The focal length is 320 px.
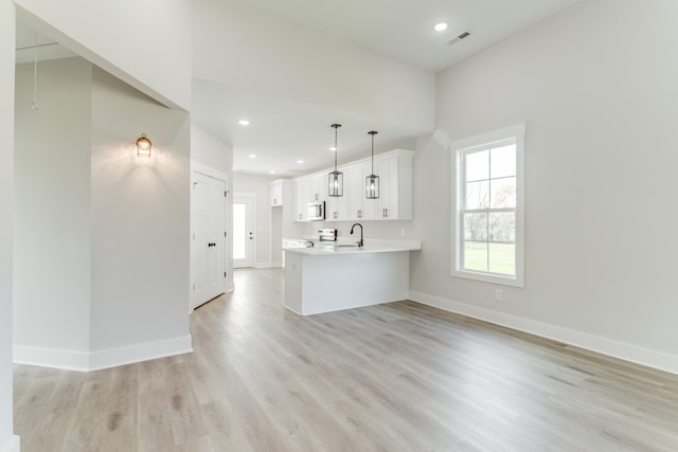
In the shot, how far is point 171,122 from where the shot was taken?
312cm

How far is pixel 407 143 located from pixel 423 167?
1.96 feet

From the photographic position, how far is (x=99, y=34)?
204 cm

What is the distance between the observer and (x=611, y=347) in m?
3.12

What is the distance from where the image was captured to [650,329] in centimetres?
291

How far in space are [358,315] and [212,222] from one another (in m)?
2.86

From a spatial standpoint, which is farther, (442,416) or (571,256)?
(571,256)

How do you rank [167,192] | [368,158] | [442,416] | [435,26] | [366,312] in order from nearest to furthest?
[442,416]
[167,192]
[435,26]
[366,312]
[368,158]

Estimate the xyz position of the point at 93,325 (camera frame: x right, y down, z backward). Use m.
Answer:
(-2.10, 0.85, -2.76)

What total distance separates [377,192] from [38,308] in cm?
435

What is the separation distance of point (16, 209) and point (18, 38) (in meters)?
1.43

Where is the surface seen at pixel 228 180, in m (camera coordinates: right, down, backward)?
(-2.05, -0.84, -5.96)

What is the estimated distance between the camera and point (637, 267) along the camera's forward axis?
2.99 meters

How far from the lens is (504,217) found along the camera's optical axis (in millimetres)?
4137

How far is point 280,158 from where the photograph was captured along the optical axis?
23.3ft

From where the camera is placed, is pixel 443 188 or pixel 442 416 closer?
pixel 442 416

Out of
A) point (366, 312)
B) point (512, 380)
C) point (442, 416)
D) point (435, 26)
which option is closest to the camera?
point (442, 416)

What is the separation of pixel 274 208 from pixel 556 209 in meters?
7.74

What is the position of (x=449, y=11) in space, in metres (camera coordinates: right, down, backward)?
(1.21, -2.36, -3.53)

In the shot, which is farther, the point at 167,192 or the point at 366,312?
the point at 366,312

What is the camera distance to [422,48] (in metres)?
4.29

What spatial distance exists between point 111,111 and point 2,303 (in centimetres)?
198

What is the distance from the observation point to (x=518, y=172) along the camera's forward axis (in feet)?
12.8
